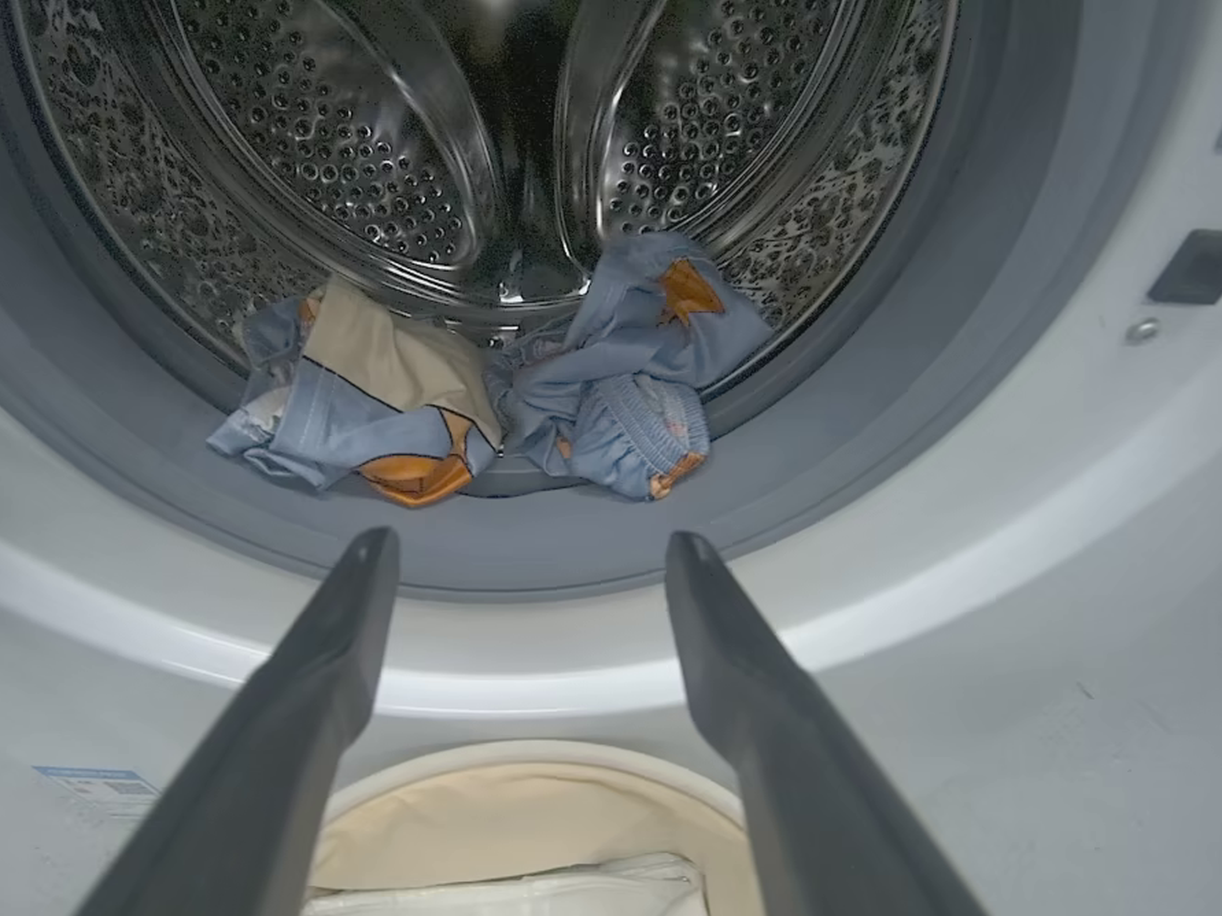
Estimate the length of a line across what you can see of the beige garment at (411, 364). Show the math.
Actual span: about 8.6 cm
Endpoints: (316, 318), (489, 402)
Span in the image = sqrt((489 - 316)^2 + (402 - 318)^2) = 192 px
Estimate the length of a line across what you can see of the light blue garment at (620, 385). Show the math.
Actual span: about 12.2 cm
Endpoints: (540, 466), (725, 282)
Span in the image = sqrt((725 - 540)^2 + (466 - 282)^2) = 261 px
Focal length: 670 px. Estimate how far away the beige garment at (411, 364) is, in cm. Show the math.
Depth = focal length * actual span / span in the image = 670 * 8.6 / 192 = 30.0 cm
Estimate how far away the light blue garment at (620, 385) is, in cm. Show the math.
Depth = focal length * actual span / span in the image = 670 * 12.2 / 261 = 31.3 cm
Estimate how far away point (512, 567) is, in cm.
29.0
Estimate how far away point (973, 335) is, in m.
0.194
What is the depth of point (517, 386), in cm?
31.8
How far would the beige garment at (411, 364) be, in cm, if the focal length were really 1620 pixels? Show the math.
Depth = focal length * actual span / span in the image = 1620 * 8.6 / 192 = 72.6 cm
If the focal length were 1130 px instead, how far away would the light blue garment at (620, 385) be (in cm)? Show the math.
Depth = focal length * actual span / span in the image = 1130 * 12.2 / 261 = 52.8 cm
